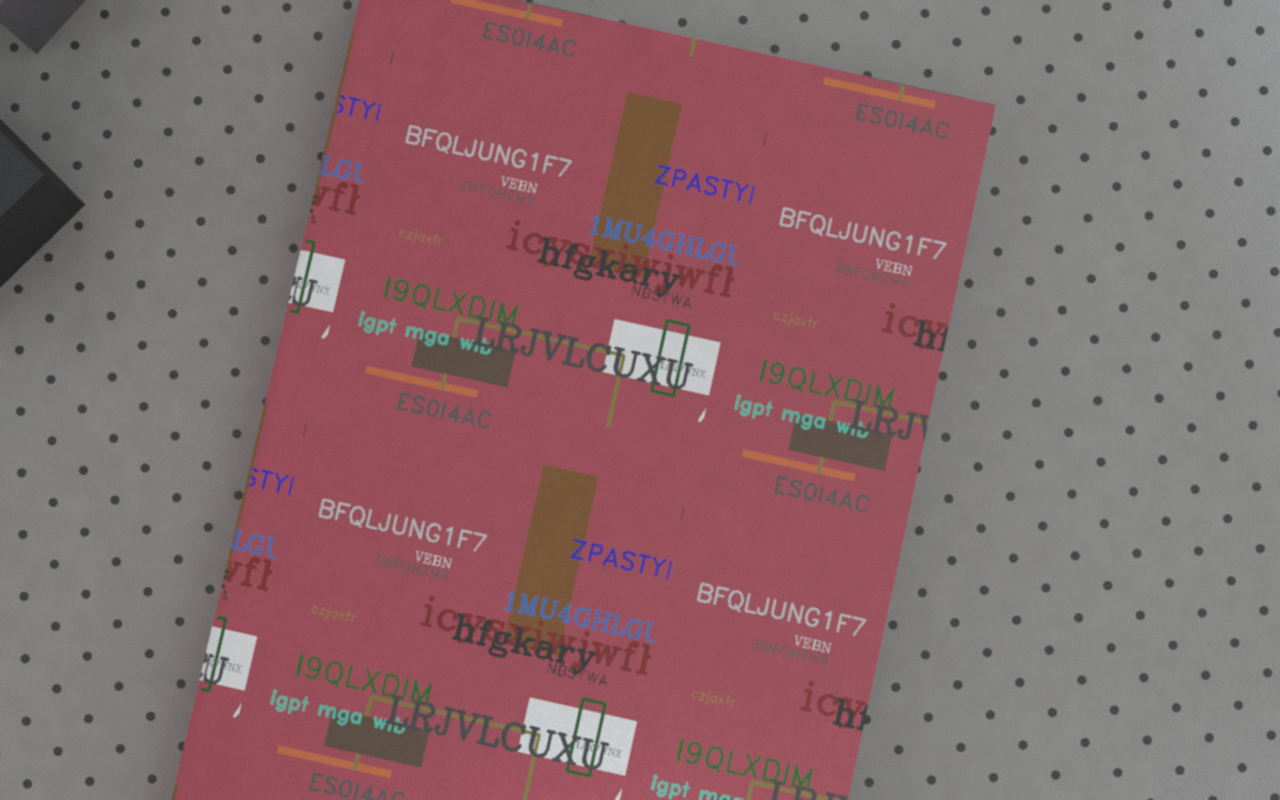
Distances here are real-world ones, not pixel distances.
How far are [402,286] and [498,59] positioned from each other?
6.3cm

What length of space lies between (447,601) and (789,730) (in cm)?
9.1

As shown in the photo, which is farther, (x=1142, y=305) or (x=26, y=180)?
(x=1142, y=305)

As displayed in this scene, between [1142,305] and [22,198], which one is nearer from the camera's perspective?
[22,198]

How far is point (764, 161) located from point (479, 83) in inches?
2.96

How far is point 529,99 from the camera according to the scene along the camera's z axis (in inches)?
23.86

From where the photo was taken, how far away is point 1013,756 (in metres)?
0.61

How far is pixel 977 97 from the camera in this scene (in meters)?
0.63

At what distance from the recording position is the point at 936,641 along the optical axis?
2.025ft

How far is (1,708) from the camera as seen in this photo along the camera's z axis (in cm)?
61.5

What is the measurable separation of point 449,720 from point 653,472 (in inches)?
3.15

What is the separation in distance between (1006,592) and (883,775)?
0.06 m

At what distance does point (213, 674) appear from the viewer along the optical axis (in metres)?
0.59

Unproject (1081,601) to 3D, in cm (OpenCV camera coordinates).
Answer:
(11.5, 5.2, 61.8)

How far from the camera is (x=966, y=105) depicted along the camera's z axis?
23.86 inches

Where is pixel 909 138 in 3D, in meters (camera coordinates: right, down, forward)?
(0.068, -0.066, 0.605)

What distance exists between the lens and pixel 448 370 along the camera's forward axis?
1.970 ft

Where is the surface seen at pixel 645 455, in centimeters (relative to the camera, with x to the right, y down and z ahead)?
(0.1, 1.4, 59.9)

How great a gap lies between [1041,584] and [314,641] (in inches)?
7.38

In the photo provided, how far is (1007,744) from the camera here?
2.018 feet
